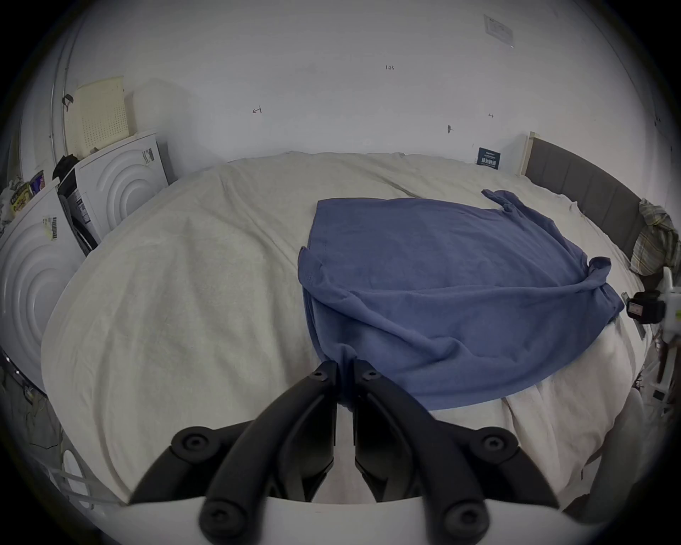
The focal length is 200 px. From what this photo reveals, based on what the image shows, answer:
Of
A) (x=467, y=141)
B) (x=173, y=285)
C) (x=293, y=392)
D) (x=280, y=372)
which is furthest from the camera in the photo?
(x=467, y=141)

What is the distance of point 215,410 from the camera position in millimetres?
118

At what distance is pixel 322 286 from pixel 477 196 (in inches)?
19.70

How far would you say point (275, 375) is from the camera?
145 millimetres

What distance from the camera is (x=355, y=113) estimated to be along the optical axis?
0.769 m

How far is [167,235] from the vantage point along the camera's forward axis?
0.309m

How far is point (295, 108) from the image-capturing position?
743 millimetres

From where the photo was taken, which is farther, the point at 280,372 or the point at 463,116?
the point at 463,116

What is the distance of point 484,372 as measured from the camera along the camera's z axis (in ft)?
0.409

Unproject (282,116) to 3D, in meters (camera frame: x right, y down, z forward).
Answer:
(-0.282, -0.762, 0.763)

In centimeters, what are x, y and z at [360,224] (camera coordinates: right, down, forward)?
(2.9, -7.5, 30.2)

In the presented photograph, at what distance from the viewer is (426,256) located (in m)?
0.246

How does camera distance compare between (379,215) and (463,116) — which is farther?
(463,116)

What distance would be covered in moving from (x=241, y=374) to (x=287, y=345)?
0.160 feet

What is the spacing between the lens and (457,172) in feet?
2.067

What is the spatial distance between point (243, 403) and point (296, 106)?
109.3cm

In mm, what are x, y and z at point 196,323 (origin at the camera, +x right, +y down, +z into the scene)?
(-153, 53, 175)

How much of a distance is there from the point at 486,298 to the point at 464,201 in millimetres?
324

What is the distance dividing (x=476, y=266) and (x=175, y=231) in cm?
52.5

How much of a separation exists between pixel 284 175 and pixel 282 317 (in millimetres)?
481

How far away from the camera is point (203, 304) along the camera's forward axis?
7.63 inches

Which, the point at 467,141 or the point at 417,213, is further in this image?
the point at 467,141

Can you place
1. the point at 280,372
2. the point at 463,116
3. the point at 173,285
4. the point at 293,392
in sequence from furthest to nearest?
the point at 463,116
the point at 173,285
the point at 280,372
the point at 293,392
